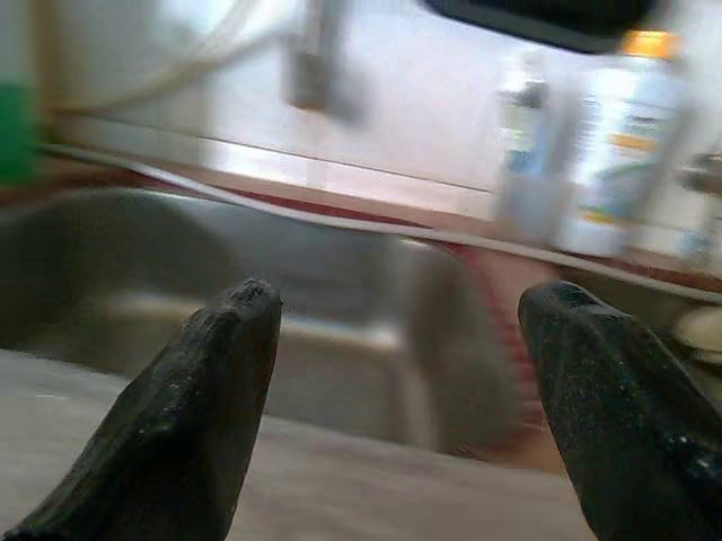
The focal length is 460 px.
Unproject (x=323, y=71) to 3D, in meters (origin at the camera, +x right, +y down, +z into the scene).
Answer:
(-0.043, -0.212, 0.501)

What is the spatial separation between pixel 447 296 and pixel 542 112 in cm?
18.9

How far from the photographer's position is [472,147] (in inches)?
21.05

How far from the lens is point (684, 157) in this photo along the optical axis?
1.723ft

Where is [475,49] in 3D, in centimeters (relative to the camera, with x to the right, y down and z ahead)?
(12.3, -23.4, 49.5)

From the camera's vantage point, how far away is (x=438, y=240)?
0.469 metres

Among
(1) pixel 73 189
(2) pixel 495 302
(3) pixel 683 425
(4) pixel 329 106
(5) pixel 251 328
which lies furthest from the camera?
(4) pixel 329 106

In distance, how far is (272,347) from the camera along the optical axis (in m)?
0.097

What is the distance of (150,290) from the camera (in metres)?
0.504

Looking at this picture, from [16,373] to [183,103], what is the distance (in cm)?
43.3

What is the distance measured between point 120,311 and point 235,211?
0.167 metres

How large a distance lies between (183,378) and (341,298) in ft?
1.472

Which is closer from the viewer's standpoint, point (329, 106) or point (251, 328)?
point (251, 328)

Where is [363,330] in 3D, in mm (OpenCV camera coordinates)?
(2, 75, 517)

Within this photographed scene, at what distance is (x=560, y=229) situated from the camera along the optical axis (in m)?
0.472

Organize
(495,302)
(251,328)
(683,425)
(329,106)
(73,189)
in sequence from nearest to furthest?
1. (683,425)
2. (251,328)
3. (495,302)
4. (73,189)
5. (329,106)

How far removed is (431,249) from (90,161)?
36.8cm

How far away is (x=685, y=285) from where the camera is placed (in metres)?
0.484

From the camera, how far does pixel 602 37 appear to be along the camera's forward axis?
469mm

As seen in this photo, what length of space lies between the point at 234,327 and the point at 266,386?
0.027m

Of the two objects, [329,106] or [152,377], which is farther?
[329,106]

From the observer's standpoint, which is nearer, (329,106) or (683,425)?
(683,425)

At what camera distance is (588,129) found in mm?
478
